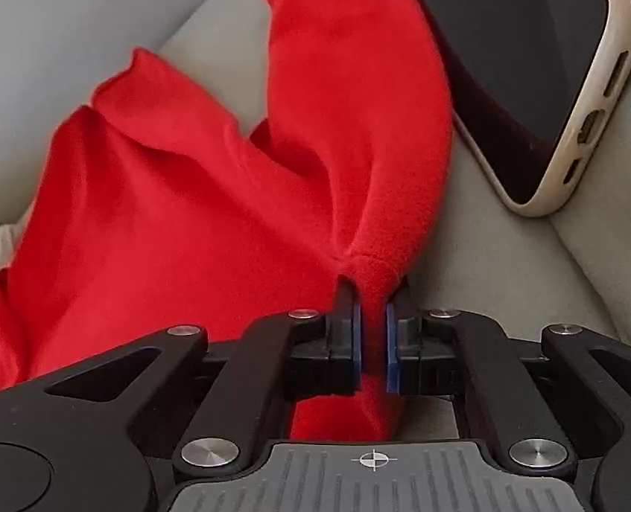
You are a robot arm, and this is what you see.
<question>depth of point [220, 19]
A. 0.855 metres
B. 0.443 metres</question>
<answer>B</answer>
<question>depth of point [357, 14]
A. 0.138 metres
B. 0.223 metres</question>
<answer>B</answer>
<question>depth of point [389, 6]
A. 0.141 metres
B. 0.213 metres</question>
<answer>B</answer>
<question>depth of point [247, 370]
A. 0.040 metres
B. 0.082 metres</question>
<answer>B</answer>
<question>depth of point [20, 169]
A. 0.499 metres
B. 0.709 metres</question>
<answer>B</answer>
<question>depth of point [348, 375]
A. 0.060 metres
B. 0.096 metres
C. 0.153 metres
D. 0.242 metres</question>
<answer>B</answer>
